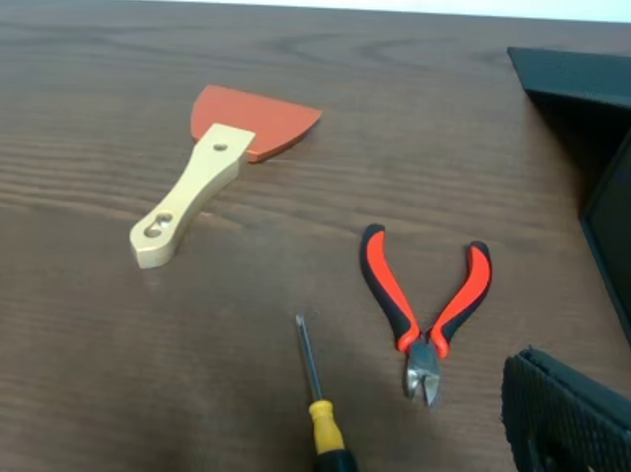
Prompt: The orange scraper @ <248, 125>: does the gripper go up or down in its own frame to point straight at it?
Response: Down

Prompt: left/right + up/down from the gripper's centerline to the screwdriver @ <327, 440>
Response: 0.033 m right, 0.118 m down

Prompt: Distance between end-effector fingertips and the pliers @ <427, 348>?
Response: 0.185 m

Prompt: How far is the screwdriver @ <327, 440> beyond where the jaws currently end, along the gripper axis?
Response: 0.079 m

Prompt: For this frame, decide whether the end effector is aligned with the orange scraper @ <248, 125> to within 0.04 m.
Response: No

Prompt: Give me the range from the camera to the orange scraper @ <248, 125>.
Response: 0.387 m

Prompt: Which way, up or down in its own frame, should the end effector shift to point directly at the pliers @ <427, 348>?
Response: Down

